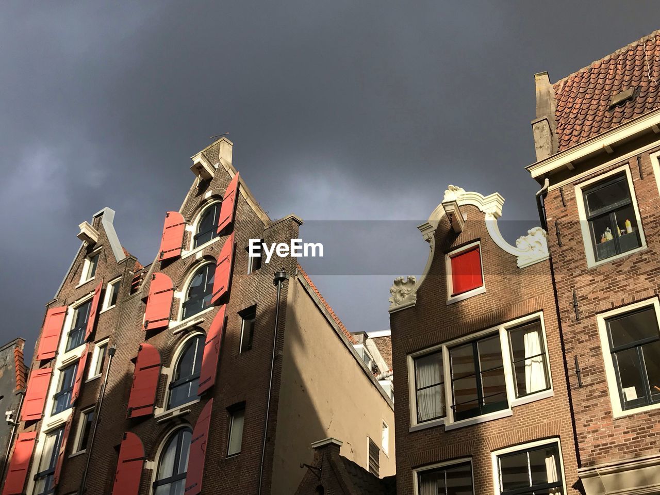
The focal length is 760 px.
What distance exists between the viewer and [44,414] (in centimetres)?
3462

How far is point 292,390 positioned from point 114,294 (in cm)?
1438

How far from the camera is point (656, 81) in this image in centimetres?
2084

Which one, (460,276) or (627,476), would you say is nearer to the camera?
(627,476)

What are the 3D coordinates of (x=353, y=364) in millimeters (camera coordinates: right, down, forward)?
(950, 4748, 30938)

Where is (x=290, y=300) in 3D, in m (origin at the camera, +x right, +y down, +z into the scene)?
(-1.40, 1.85, 26.80)

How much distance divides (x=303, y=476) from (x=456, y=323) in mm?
7603

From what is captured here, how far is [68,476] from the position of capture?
30.9m

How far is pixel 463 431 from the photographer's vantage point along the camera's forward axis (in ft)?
63.8

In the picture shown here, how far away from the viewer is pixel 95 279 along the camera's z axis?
1491 inches

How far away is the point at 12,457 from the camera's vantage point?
33.9 meters

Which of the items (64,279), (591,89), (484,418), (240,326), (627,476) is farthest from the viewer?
(64,279)

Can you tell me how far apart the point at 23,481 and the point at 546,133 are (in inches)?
1021

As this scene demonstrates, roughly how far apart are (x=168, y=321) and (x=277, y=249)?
19.2 feet

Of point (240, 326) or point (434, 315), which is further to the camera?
point (240, 326)

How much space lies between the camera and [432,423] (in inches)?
794

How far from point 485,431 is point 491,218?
630cm

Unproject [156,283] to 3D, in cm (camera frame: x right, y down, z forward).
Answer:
(-725, 150, 3194)

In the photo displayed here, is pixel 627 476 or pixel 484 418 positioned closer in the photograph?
pixel 627 476

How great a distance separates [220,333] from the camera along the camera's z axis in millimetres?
27422

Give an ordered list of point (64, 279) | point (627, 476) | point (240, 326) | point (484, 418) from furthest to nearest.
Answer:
point (64, 279) → point (240, 326) → point (484, 418) → point (627, 476)

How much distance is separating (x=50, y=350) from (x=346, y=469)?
832 inches

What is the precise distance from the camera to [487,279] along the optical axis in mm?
21078
